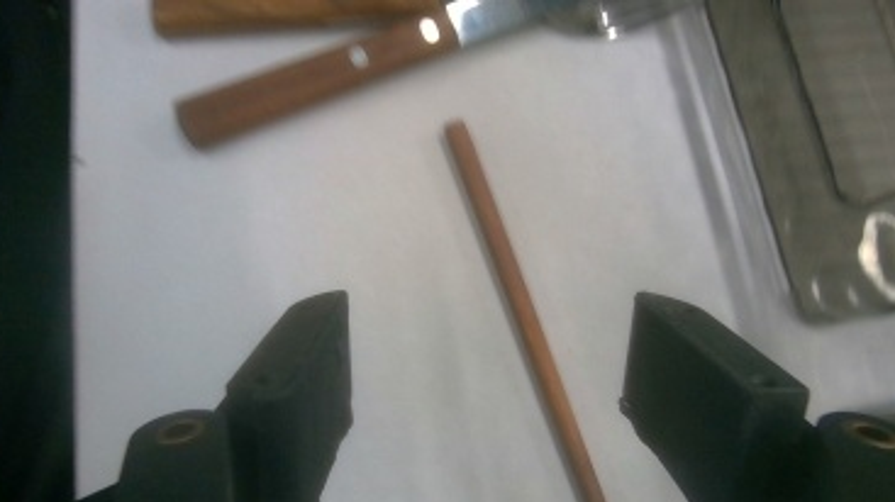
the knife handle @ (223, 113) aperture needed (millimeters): 14
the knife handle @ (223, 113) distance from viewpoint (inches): 7
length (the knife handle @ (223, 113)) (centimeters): 10
